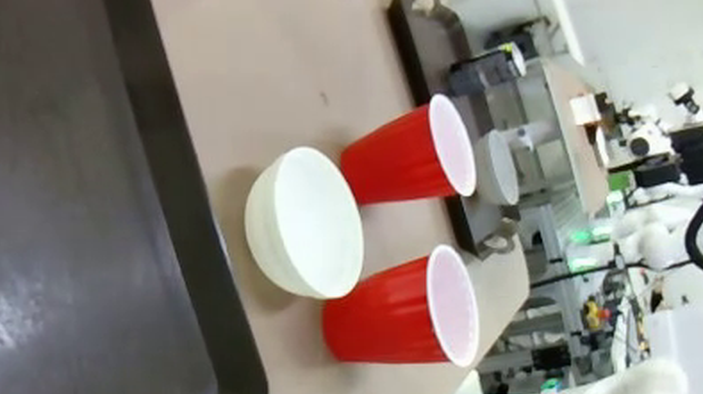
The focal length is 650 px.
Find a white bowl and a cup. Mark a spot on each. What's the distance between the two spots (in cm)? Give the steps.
White bowl: pixel (302, 218), depth ≈ 46.6 cm
Cup: pixel (414, 312), depth ≈ 47.8 cm
Gap in the image plane ≈ 10.8 cm
Depth gap = 47.8 − 46.6 = 1.2 cm
Straight-line distance = √(gap in the image plane² + depth gap²) = √(10.8² + 1.2²) = 10.9 cm
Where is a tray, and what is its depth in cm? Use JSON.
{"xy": [9, 328], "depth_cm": 28.4}
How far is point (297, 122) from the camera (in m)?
0.56
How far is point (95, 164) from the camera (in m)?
0.35
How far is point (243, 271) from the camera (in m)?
0.46
